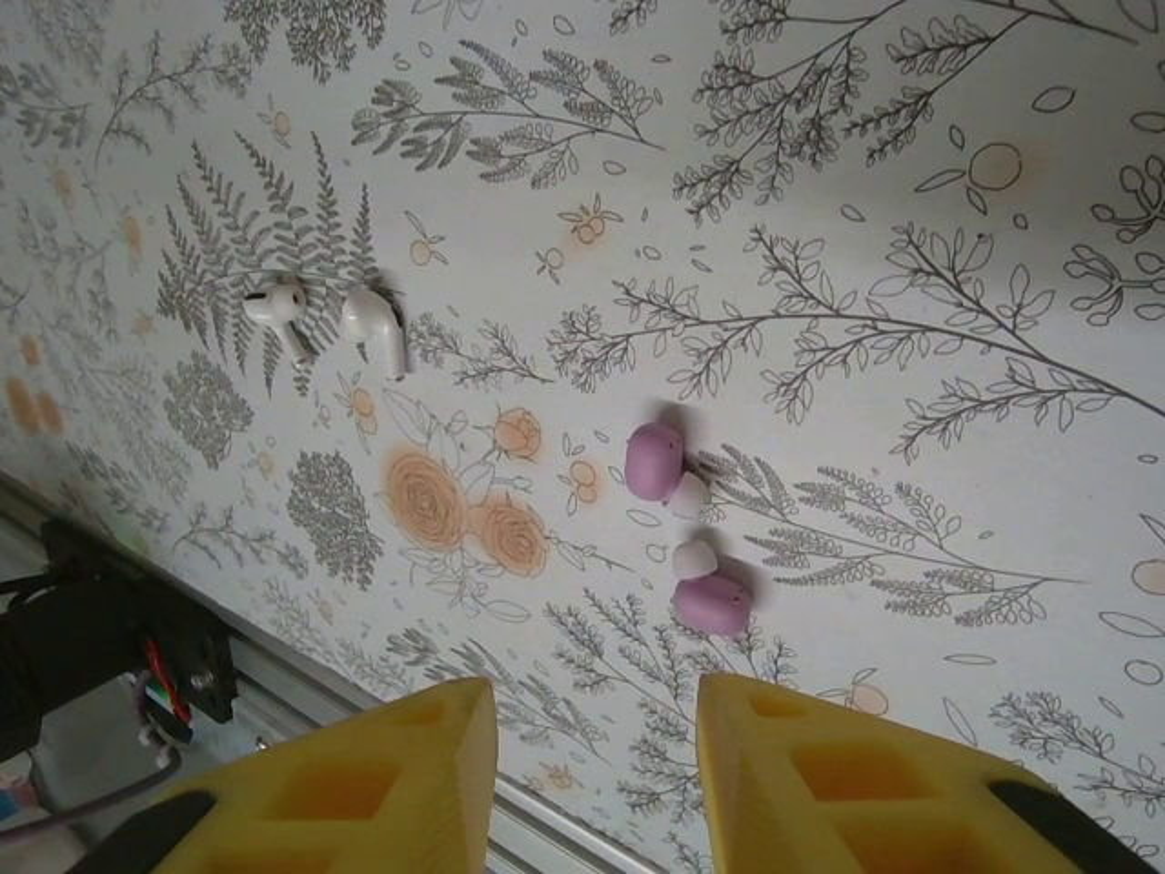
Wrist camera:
> Before I pick it up, is the pink earbud located at column 658, row 477 wider than 3 centimeters?
no
> How much does the pink earbud located at column 658, row 477 measure along its longest side, in cm? Round it. Leave out the unit.
3
> For this image, determine the depth of the pink earbud located at column 658, row 477. Give it in cm. Round it. Leave out the unit.
19
